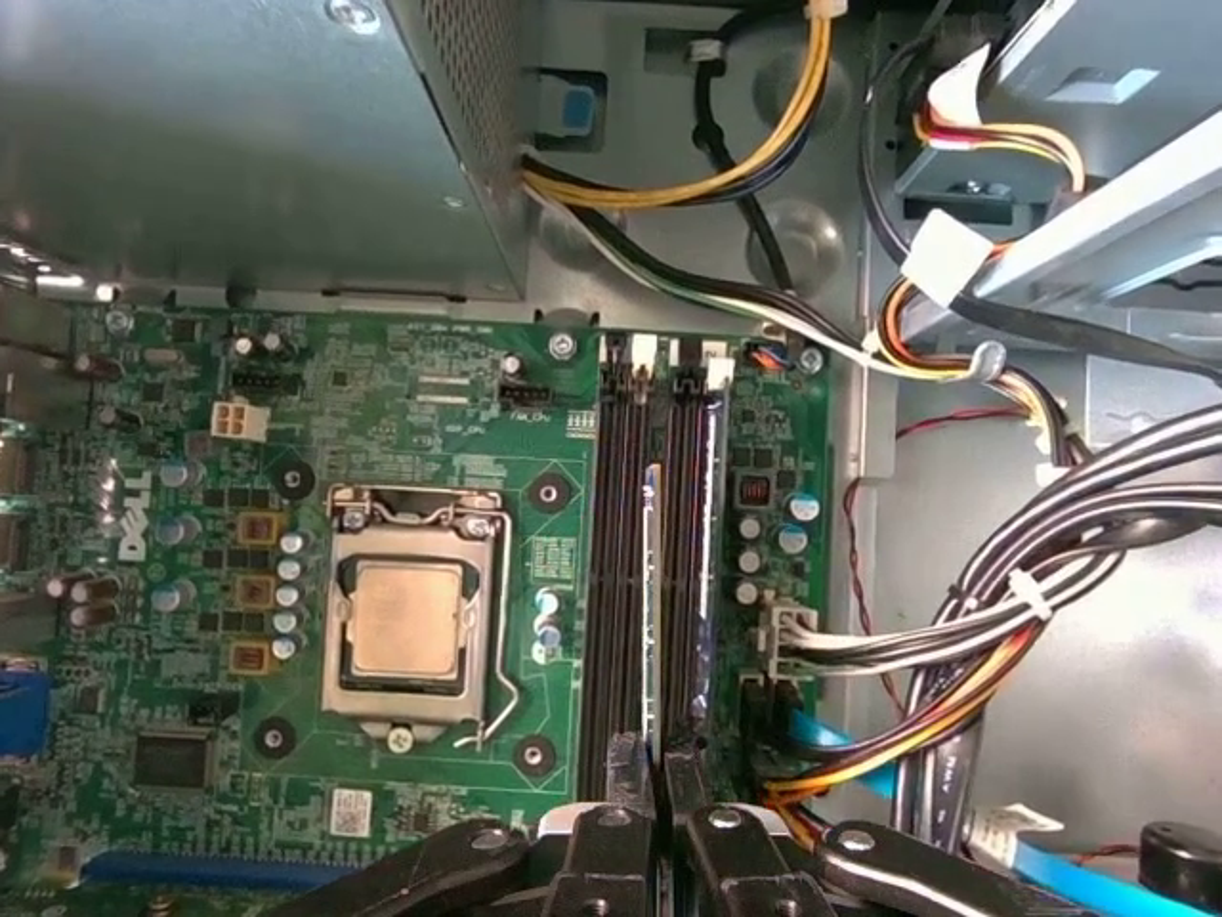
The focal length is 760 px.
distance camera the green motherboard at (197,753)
Along the camera's viewing axis, the green motherboard at (197,753) is 216 millimeters out.
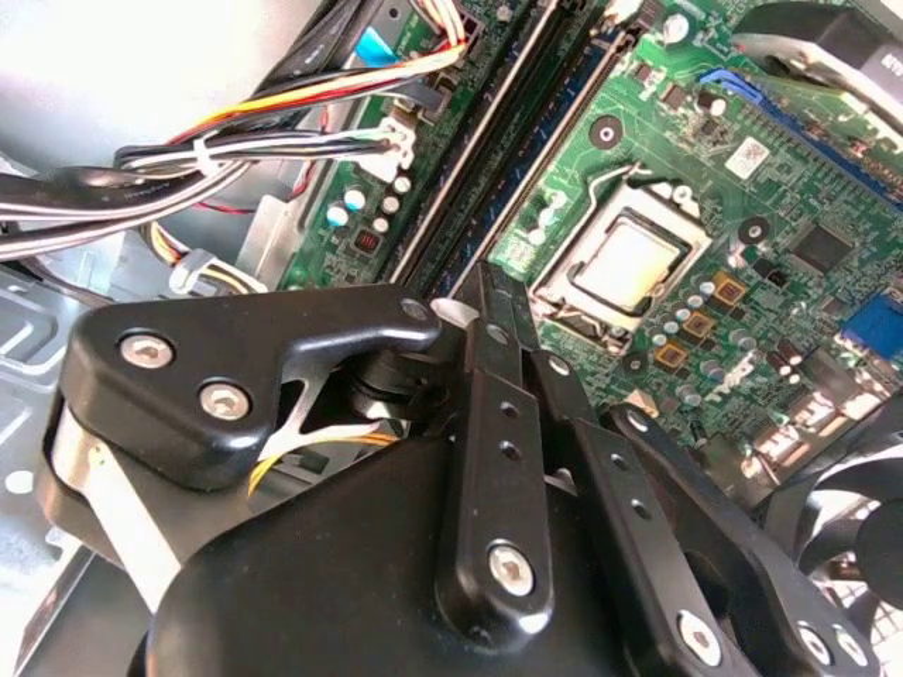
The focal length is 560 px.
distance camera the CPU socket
Along the camera's viewing axis, the CPU socket is 222 millimeters out.
